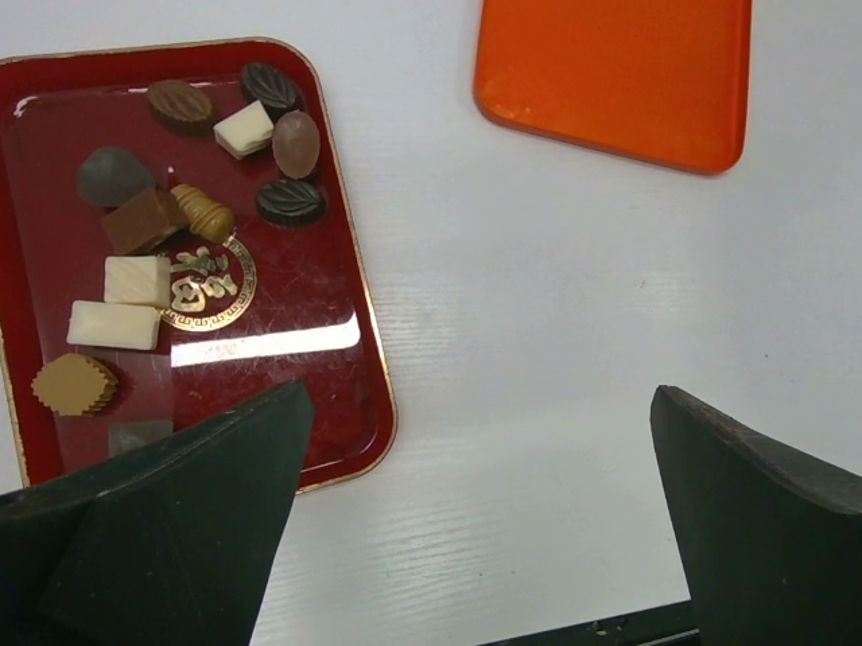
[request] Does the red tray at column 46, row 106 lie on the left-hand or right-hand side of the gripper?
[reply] I'd say left.
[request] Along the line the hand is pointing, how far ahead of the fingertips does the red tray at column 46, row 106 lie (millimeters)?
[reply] Approx. 192 millimeters.
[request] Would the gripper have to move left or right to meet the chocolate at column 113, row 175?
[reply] Left, judging by the image.
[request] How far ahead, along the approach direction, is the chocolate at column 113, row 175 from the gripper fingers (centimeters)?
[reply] 15.2 centimeters in the pointing direction.
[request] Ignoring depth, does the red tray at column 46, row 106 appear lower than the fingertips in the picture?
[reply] No.
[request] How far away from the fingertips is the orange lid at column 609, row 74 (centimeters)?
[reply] The fingertips are 30.3 centimeters from the orange lid at column 609, row 74.
